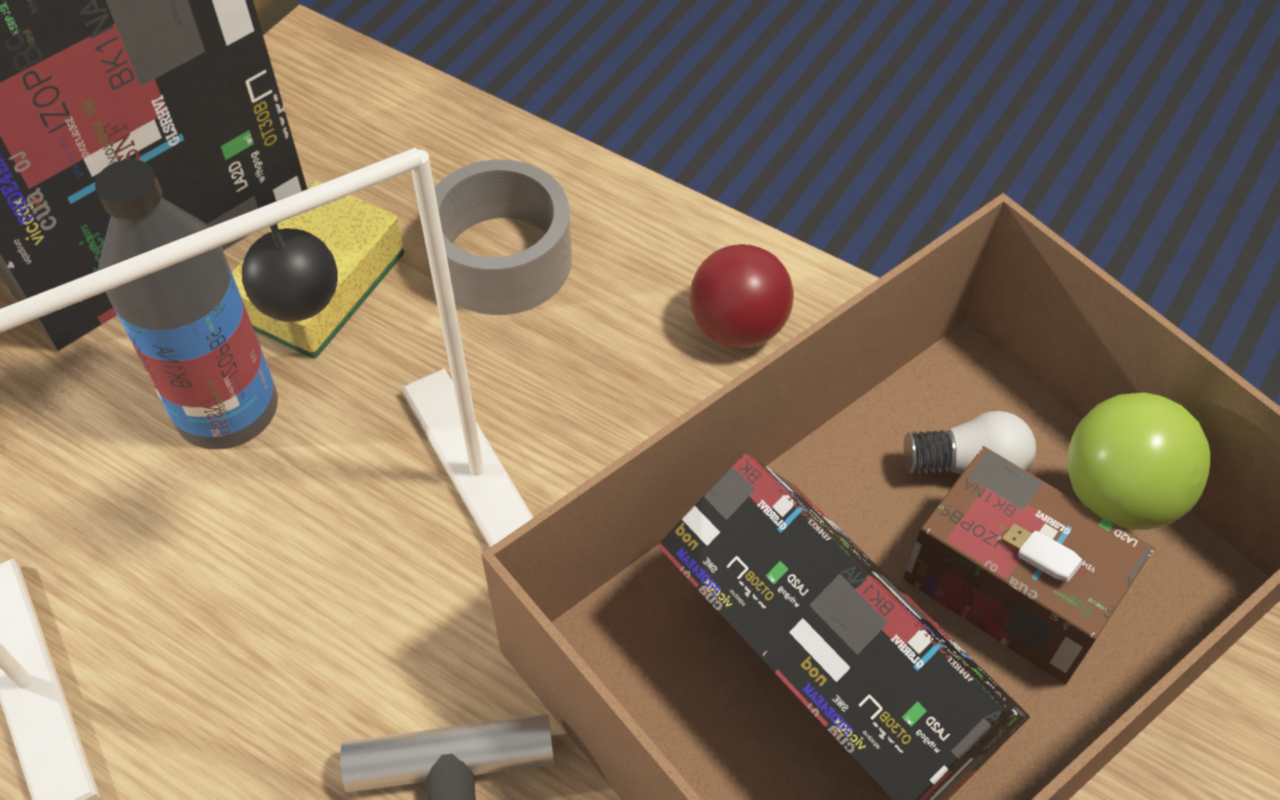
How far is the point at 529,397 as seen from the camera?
879 mm

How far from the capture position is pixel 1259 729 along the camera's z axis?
75.6 centimetres

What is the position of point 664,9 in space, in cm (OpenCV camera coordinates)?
(3.9, -62.8, 221.2)

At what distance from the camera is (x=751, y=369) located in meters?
0.744

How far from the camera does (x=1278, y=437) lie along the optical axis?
0.737 meters

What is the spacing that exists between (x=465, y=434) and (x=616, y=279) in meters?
0.192

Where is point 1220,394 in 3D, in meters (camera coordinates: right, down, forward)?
(0.319, -0.003, 0.755)

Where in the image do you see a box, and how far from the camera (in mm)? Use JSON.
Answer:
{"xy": [1010, 584], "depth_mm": 733}

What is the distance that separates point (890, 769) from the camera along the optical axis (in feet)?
2.131

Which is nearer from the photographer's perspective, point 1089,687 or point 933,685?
point 933,685

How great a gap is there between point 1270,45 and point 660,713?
1.867 m

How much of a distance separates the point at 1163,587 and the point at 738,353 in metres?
0.295

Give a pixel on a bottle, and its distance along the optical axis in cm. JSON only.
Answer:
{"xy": [185, 317], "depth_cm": 75.1}

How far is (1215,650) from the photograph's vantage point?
2.296 ft

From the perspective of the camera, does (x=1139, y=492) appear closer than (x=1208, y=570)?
Yes

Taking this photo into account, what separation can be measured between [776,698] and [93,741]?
14.76 inches

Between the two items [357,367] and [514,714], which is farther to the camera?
[357,367]

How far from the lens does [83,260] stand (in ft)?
2.834

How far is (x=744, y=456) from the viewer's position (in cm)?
71.4
